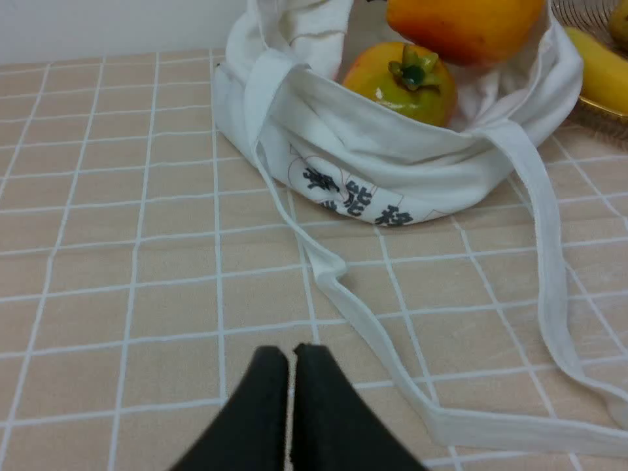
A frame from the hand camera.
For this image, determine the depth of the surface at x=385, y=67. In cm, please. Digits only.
35.2
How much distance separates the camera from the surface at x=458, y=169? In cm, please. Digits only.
33.6
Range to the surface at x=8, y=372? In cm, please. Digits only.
27.7
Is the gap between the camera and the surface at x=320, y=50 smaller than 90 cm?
Yes
